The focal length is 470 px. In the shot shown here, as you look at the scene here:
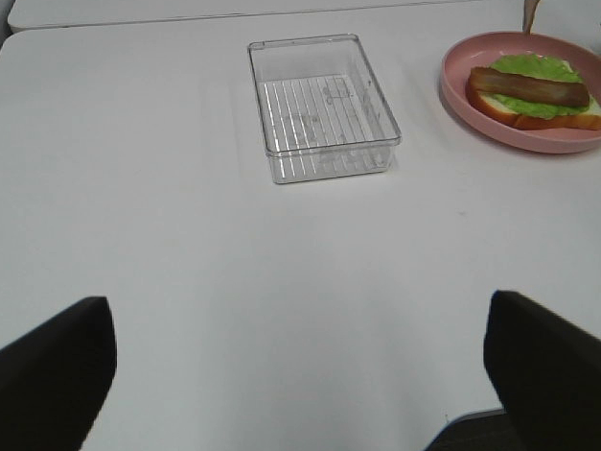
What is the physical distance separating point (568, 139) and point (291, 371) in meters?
0.389

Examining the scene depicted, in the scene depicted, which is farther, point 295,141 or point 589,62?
point 589,62

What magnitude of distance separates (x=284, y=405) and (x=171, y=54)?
472mm

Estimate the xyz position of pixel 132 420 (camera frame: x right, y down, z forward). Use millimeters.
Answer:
(-116, 135, 338)

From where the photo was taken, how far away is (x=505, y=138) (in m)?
0.502

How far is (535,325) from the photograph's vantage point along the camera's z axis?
0.101m

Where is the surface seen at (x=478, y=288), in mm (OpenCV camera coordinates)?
(151, 53, 407)

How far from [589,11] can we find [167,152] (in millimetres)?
651

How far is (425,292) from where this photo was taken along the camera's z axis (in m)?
0.405

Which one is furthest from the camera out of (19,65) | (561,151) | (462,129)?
(19,65)

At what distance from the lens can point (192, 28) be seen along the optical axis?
0.654m

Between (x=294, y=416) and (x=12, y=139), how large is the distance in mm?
417

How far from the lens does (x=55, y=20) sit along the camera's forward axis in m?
0.661

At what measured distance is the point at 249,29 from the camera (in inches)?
25.84

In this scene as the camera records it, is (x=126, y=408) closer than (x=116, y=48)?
Yes

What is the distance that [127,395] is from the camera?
349mm

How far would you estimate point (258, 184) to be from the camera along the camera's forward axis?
18.79 inches

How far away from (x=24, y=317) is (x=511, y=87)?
527mm

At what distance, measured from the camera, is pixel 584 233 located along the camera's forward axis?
1.459 ft

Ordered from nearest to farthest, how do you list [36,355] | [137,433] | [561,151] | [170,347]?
1. [36,355]
2. [137,433]
3. [170,347]
4. [561,151]

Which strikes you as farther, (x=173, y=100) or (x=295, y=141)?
(x=173, y=100)

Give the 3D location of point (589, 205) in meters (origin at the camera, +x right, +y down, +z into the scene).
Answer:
(0.282, -0.020, 0.467)

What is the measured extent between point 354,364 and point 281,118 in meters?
0.295
